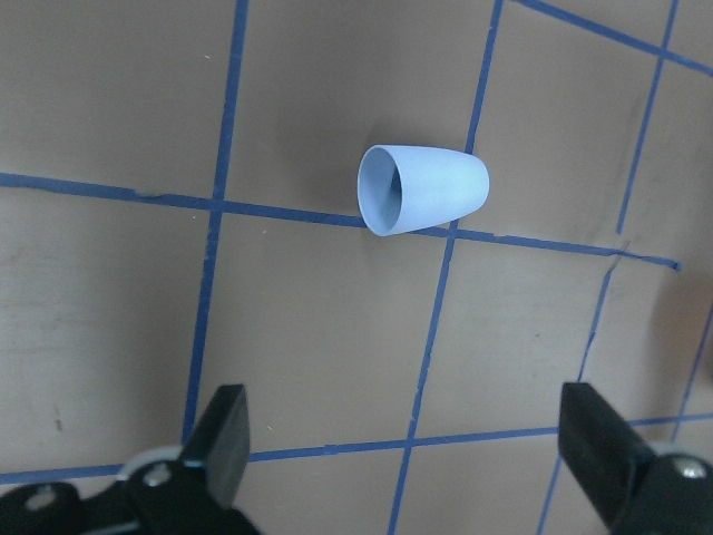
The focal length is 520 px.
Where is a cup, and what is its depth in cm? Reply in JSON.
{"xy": [412, 188], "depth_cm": 42.8}
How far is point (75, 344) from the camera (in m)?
0.413
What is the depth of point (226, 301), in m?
0.457
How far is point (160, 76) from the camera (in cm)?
40.0
